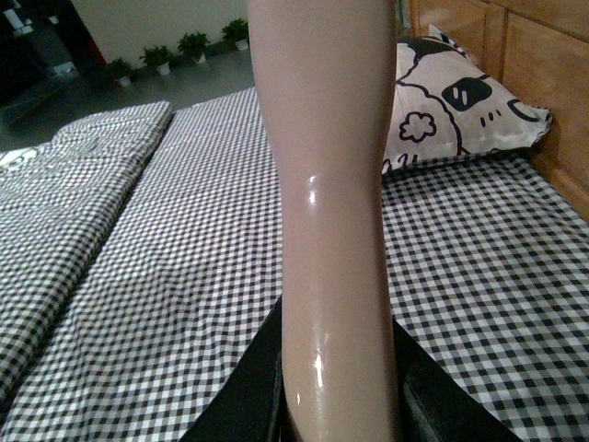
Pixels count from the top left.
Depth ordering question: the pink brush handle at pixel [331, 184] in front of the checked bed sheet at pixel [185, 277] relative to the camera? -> yes
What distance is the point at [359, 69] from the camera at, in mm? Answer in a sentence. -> The point at [359, 69] appears at a camera distance of 89 millimetres.
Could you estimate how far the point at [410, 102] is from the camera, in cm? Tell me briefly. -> The point at [410, 102] sits 71.9 centimetres from the camera.
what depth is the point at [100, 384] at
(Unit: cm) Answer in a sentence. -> Seen from the camera, the point at [100, 384] lies at a depth of 60.8 centimetres.
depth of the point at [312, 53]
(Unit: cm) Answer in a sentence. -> The estimated depth of the point at [312, 53] from the camera is 9.0 centimetres.
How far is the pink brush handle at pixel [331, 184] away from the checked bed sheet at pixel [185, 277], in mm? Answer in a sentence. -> The distance from the pink brush handle at pixel [331, 184] to the checked bed sheet at pixel [185, 277] is 717 millimetres.
